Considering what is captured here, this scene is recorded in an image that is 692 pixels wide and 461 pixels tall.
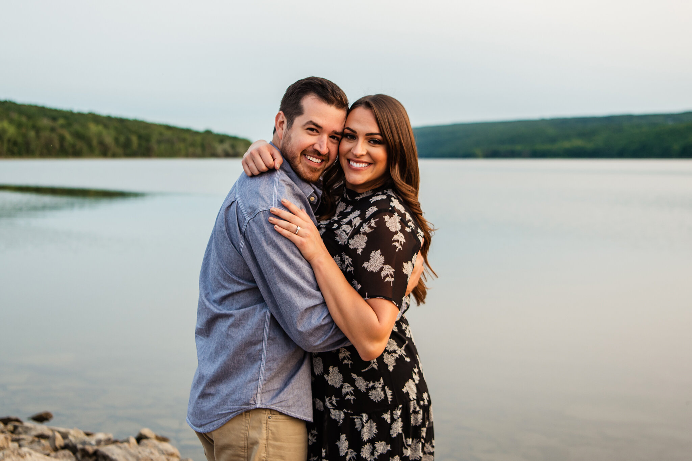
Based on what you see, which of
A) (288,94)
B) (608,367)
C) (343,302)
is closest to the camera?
(343,302)

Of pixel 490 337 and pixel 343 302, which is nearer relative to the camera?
pixel 343 302

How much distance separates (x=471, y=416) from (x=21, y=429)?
14.0 ft

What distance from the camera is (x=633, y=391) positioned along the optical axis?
6.23 metres

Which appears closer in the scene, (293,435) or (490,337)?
(293,435)

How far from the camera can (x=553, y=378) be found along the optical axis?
6504mm

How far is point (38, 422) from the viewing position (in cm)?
519

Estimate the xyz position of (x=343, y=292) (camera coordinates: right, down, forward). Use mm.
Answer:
(-11, 236, 2014)

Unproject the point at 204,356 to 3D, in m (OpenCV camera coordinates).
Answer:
(-0.58, 0.51, 2.14)

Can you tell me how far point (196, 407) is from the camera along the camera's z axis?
2.15 m

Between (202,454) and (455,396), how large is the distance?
291 centimetres

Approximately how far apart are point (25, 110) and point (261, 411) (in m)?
62.5

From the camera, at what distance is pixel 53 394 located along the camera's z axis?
18.6 ft

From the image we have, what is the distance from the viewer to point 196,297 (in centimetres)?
982

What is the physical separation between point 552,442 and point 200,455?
336 cm

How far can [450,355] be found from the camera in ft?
23.5

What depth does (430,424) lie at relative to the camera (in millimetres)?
2457

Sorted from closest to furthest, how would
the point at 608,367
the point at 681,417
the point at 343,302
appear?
the point at 343,302
the point at 681,417
the point at 608,367

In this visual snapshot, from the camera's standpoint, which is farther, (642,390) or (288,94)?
(642,390)

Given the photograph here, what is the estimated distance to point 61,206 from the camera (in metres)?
22.9

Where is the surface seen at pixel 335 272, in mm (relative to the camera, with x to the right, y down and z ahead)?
(-43, 161, 2037)

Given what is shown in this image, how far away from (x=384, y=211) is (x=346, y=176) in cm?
34

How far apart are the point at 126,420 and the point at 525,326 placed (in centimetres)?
594
